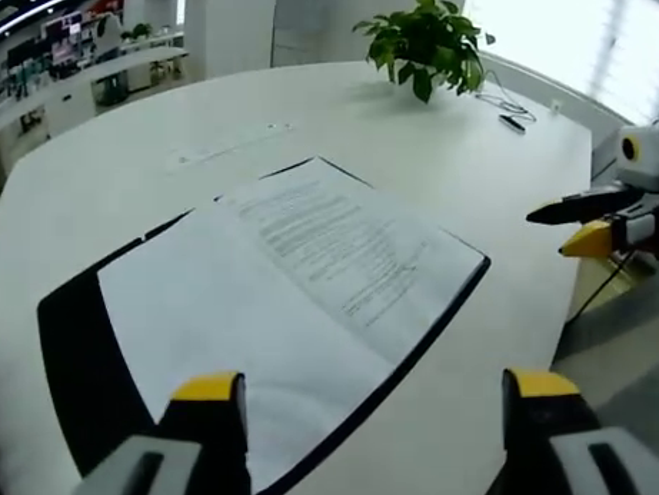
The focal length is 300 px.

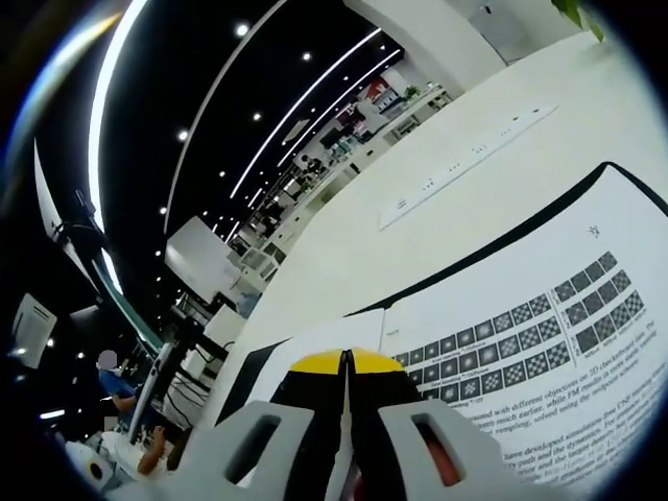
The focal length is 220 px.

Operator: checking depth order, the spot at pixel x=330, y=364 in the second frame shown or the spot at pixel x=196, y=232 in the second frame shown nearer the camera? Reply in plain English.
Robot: The spot at pixel x=330, y=364 in the second frame shown is in front.
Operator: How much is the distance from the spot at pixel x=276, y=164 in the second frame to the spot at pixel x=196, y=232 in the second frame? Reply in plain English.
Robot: Approximately 2742mm.
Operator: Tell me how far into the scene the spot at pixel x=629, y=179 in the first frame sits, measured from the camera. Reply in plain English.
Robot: The depth is 189mm.
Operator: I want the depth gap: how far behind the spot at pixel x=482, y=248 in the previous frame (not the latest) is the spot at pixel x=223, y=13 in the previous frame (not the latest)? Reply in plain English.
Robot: 1603mm behind.
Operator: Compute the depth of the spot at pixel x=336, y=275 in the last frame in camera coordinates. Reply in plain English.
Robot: It's roughly 305mm from the lens.
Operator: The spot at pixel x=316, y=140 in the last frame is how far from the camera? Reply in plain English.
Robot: 5294mm, roughly.
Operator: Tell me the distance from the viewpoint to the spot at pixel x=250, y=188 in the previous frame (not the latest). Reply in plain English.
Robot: 404mm, roughly.
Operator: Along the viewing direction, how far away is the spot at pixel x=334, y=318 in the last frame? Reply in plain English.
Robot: It's 220mm away.
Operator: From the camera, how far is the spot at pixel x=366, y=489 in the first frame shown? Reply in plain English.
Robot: Looks like 166mm.
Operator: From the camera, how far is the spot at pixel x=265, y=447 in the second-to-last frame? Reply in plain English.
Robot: 183mm from the camera.
